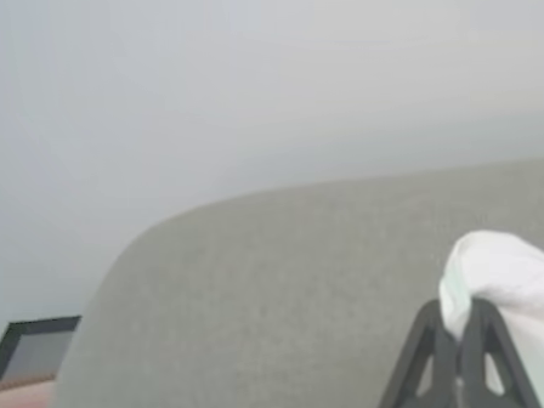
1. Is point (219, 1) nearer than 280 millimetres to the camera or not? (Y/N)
N.
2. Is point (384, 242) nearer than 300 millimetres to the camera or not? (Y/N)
N.
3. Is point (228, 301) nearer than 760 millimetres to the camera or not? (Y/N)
Y.
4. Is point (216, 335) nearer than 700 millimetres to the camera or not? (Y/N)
Y.
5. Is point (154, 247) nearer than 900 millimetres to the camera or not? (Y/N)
Y.
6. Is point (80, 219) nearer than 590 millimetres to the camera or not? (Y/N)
N.
